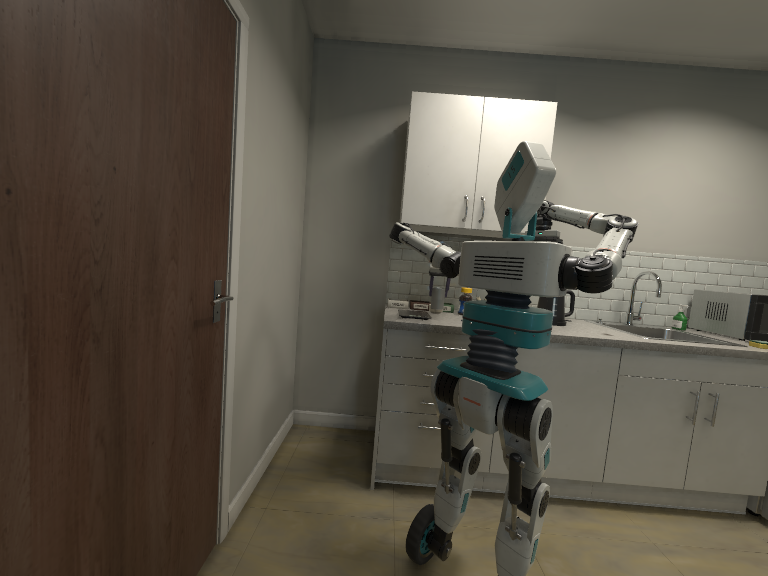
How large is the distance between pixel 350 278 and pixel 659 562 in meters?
2.046

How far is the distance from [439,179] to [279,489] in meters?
1.847

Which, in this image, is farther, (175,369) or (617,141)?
(617,141)

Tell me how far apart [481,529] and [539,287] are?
48.38 inches

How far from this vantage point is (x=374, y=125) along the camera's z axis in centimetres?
202.7

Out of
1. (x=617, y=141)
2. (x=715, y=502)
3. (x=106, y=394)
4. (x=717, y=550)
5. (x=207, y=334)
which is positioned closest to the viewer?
(x=106, y=394)

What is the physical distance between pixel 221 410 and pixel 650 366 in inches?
78.56

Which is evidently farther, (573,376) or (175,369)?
(573,376)

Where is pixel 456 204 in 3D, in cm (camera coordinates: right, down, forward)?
(40.9, -47.1, 173.3)

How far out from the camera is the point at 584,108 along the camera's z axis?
1996mm

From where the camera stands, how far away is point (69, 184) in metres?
0.572

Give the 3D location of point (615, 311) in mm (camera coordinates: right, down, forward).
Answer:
(1576, 160, 2094)

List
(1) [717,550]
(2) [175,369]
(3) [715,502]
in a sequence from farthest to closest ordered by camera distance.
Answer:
(3) [715,502] > (1) [717,550] > (2) [175,369]

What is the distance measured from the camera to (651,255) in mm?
2059

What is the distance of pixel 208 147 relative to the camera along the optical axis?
981mm

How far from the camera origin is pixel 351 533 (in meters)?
1.348

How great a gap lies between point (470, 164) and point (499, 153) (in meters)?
0.169

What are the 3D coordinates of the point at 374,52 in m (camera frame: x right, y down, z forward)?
(-0.061, -1.524, 1.990)

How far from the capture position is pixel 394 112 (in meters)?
2.018

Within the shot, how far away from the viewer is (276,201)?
1579mm

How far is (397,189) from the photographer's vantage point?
6.748 ft

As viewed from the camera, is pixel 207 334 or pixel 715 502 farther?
pixel 715 502

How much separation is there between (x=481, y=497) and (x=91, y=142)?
2.042 metres
